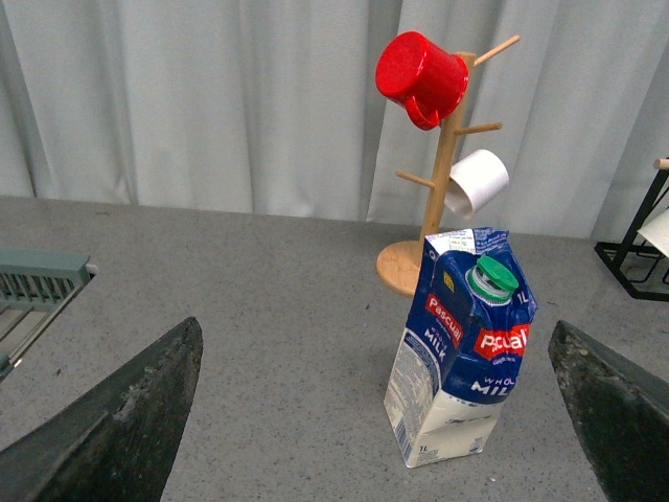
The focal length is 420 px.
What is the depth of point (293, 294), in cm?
54.5
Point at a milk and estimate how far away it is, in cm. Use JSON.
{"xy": [465, 346], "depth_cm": 27.3}
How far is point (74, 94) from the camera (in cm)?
62.2
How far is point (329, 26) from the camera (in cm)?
55.9
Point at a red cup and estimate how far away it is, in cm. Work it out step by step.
Location: (420, 78)
Edges: (388, 44), (456, 107)
Apparent size = √((456 - 388)² + (107 - 44)²) = 93 px
Real size ≈ 9.4 cm
Depth = focal length × real size / apparent size = 420 × 9.4 / 93 = 42.5 cm
